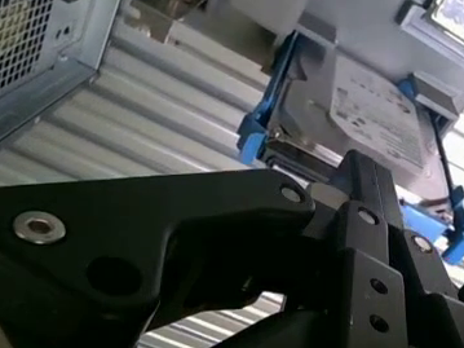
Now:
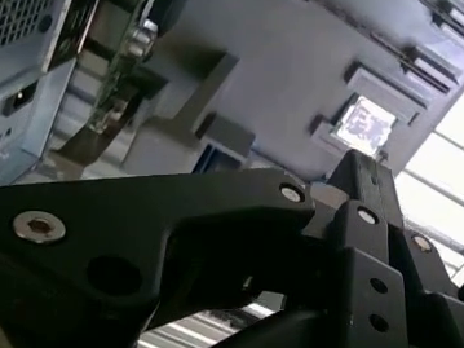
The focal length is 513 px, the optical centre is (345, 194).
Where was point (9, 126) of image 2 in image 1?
[69, 21]
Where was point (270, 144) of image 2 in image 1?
[353, 39]
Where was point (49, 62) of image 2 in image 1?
out of view
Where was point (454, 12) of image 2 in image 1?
out of view
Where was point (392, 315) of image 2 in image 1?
on the gripper
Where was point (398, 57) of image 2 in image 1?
out of view
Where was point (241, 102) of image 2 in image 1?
out of view
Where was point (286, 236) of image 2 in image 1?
on the gripper
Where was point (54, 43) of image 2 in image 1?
out of view
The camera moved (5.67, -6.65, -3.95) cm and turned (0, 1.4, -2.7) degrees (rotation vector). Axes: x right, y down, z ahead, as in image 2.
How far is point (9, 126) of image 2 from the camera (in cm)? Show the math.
Match in image 1: (69, 21)
Lens distortion: small
With the camera's turn undone = (69, 21) rotated by (0, -1.4, 2.7) degrees = (61, 5)
Disparity in y = 5 - 126 = -121 px
Pixels from centre = 5 - 194 = -189 px
Depth = (focal length · move down - pixels from centre · move ahead) / disparity = (513 · (-6.65) - (-189) · (-3.95)) / (-121) = (-3411.45 - 746.55) / (-121) = -4158 / (-121) = 34.4 cm
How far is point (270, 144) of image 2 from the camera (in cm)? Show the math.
Match in image 1: (353, 39)
Lens distortion: small
With the camera's turn undone = (353, 39) rotated by (0, -1.4, 2.7) degrees = (348, 39)
Disparity in y = 39 - 144 = -105 px
Pixels from centre = 39 - 194 = -155 px
Depth = (focal length · move down - pixels from centre · move ahead) / disparity = (513 · (-6.65) - (-155) · (-3.95)) / (-105) = (-3411.45 - 612.25) / (-105) = -4023.7 / (-105) = 38.3 cm
